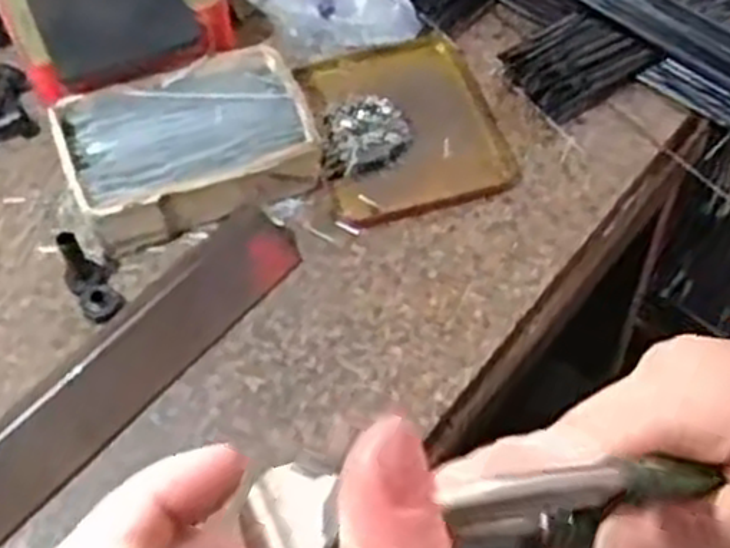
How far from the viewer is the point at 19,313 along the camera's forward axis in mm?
527

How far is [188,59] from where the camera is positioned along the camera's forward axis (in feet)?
1.900

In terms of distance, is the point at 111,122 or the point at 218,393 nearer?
the point at 218,393

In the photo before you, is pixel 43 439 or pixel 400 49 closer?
pixel 43 439

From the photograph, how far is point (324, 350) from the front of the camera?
0.512m

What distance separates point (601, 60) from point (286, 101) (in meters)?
0.187

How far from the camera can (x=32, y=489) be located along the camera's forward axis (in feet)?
1.540

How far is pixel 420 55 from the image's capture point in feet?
2.047

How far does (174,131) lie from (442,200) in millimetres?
150

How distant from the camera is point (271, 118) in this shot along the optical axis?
57.3 centimetres

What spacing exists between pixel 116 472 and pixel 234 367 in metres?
0.073

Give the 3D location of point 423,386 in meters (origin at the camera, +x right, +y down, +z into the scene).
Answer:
(0.029, 0.055, 0.498)

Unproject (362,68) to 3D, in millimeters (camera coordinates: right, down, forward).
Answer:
(-2, -123, 614)

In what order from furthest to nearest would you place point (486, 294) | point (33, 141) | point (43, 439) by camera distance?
point (33, 141) > point (486, 294) > point (43, 439)

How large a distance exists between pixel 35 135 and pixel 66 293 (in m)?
0.119

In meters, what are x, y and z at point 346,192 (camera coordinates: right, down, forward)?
(-0.010, -0.044, 0.562)

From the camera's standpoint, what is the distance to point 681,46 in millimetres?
608

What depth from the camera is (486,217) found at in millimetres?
560

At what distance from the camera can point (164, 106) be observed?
0.563m

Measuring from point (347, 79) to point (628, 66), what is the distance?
6.55 inches

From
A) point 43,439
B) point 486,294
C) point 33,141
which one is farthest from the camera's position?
point 33,141

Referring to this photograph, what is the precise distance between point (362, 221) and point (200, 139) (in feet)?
0.321

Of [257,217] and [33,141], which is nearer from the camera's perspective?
[257,217]
